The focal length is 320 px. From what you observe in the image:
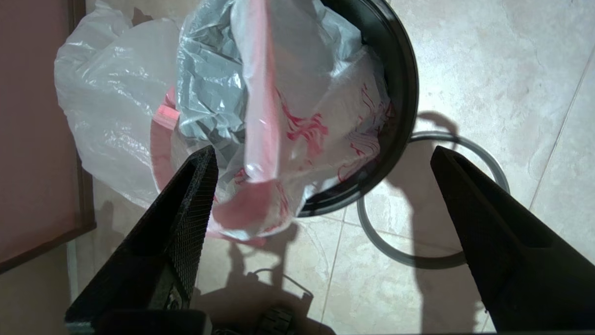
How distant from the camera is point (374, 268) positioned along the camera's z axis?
62.6 centimetres

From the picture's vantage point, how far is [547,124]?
48.7cm

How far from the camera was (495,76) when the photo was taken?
490 millimetres

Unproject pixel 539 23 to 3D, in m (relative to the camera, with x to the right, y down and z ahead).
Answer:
(0.358, -0.213, 0.457)

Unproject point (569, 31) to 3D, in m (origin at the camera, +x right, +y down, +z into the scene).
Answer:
(0.395, -0.198, 0.450)

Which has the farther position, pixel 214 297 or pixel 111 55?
pixel 214 297

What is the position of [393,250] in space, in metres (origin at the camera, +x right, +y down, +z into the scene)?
(0.185, 0.160, 0.607)

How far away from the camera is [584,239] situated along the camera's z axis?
511 millimetres

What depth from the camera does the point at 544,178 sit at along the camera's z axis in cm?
50.8

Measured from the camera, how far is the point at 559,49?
18.06 inches

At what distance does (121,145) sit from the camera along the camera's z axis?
544 mm

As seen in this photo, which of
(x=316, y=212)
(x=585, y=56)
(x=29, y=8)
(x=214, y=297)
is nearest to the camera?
(x=316, y=212)

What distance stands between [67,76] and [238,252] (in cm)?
45.3

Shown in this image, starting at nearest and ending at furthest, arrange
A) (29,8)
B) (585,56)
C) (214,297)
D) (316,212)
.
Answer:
(316,212) < (585,56) < (29,8) < (214,297)

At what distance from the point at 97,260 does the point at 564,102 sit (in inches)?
41.83

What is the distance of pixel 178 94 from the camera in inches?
13.65

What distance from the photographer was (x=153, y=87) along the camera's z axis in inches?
19.17

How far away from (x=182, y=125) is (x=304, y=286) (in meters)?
0.469

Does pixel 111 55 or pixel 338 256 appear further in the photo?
pixel 338 256

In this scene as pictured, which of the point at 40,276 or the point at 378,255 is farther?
the point at 40,276

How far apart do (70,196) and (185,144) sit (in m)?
0.547

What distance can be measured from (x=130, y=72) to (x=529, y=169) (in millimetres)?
650

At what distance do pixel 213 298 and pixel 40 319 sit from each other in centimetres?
45.5
